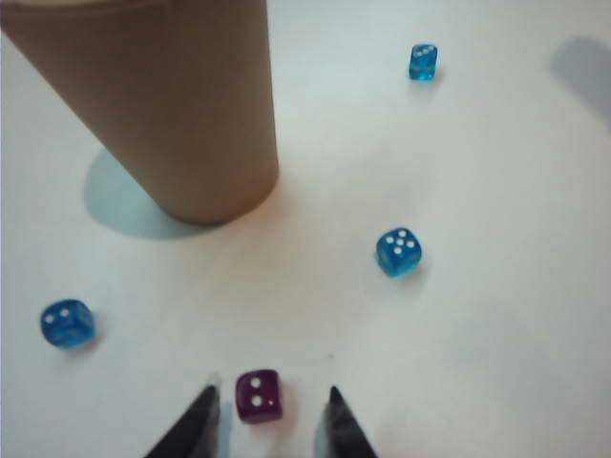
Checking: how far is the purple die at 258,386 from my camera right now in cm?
12.0
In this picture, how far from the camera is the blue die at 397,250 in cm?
14.0
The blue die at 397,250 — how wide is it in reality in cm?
1.4
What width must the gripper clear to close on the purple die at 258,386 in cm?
1.2
